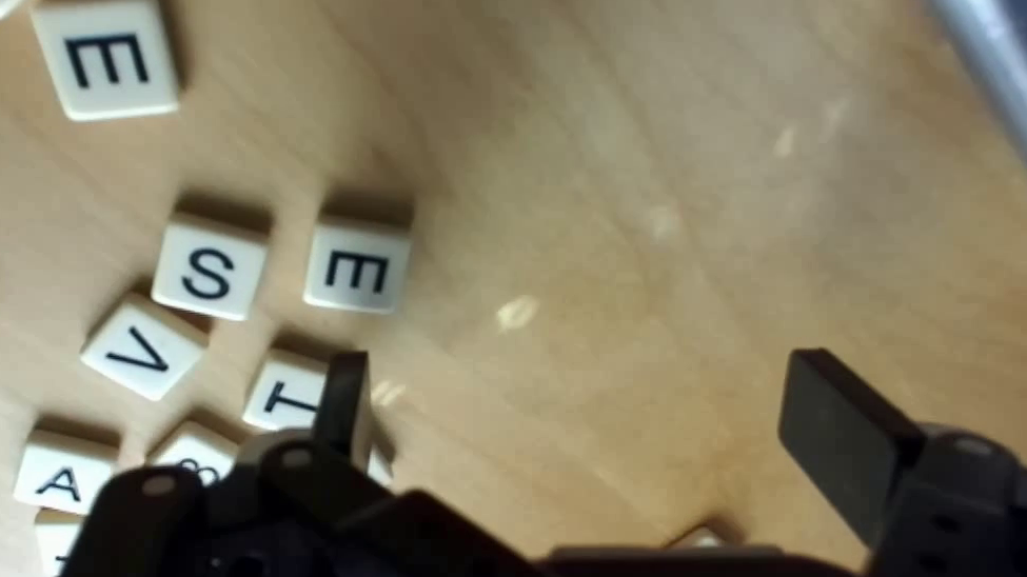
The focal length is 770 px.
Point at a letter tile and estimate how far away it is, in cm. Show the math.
Position in the image: (210, 269)
Opposite edges: (159, 255), (259, 280)
Apparent size = √((259 − 159)² + (280 − 255)²) = 103 px
Physical size ≈ 1.9 cm
Distance from the camera = focal length × physical size / apparent size = 770 × 1.9 / 103 = 14.2 cm
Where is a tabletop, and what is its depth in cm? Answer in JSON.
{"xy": [557, 163], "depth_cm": 14.5}
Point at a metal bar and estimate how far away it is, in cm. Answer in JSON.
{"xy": [1000, 57], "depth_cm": 12.5}
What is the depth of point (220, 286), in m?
0.147
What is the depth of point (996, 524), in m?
0.092
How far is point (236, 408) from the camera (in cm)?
16.8
